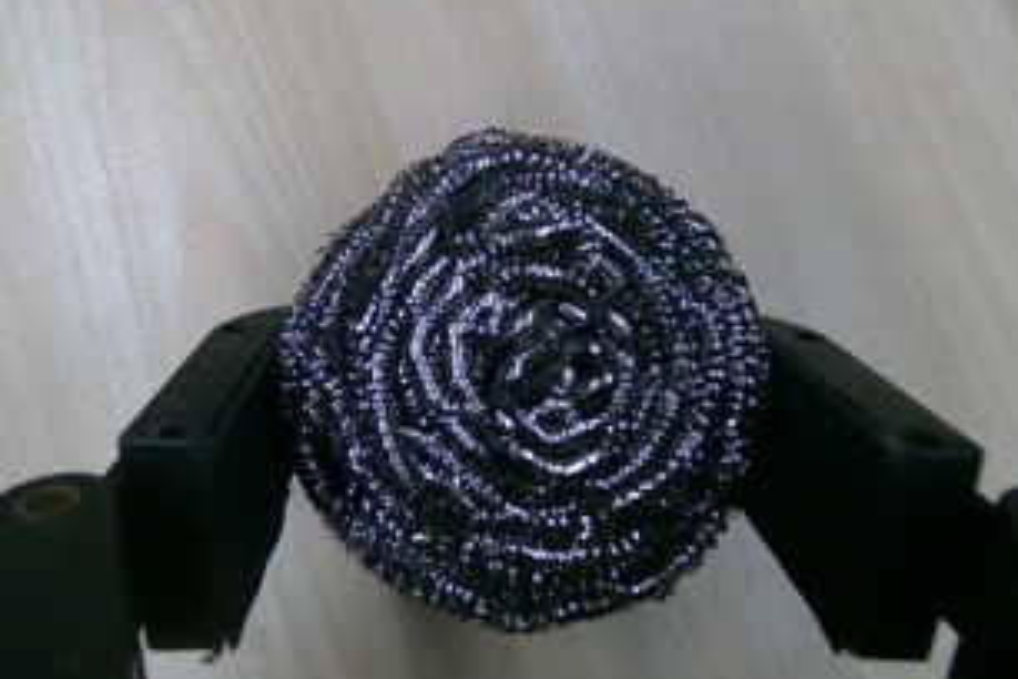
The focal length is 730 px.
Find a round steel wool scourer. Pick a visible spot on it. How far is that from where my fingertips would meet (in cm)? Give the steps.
Where the fingertips would meet: at (495, 344), depth ≈ 11.2 cm
Round steel wool scourer: at (523, 344), depth ≈ 7.8 cm
Forward = object depth - fingertip depth = 7.8 - 11.2 = -3.4 cm
Right of the fingertips ≈ 0.0 cm
Down from the fingertips ≈ -0.2 cm
Straight-line distance = √(forward² + right² + down²) = √((-3.4)² + 0.0² + (-0.2)²) = 3.4 cm
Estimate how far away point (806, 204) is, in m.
0.129
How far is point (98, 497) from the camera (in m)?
0.066
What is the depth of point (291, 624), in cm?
12.4
